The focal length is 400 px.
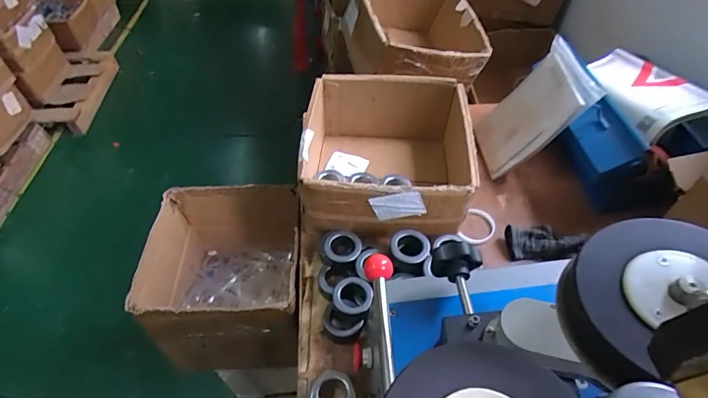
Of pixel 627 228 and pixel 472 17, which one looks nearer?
pixel 627 228

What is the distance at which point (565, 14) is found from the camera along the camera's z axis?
1521 mm

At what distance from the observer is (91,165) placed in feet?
6.66

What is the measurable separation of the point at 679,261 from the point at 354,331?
0.49 meters

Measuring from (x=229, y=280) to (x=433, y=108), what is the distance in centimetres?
63.0

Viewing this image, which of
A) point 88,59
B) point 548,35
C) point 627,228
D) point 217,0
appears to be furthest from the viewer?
point 217,0

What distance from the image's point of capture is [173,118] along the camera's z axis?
2161mm

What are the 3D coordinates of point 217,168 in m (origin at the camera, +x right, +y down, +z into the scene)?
(-0.691, -0.155, 2.041)

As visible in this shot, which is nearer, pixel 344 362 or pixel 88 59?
pixel 344 362

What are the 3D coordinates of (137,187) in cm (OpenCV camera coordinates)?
(-109.8, -5.7, 204.9)

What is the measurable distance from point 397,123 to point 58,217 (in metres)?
1.90

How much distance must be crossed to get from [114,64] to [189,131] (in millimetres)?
517

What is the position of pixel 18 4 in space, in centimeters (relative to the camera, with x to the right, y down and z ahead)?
(-140.4, -81.6, 169.1)

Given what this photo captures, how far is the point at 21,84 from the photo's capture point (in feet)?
5.76

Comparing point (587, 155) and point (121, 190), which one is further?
point (121, 190)

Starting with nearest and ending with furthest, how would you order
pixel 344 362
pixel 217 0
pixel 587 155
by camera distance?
pixel 344 362
pixel 587 155
pixel 217 0

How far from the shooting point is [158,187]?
2.02 meters

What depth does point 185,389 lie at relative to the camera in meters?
1.18

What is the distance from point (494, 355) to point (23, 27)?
7.315 feet

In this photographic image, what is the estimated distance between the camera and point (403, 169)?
3.324 feet

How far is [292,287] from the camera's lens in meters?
0.76

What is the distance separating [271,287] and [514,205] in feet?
2.02

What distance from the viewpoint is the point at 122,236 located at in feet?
6.70
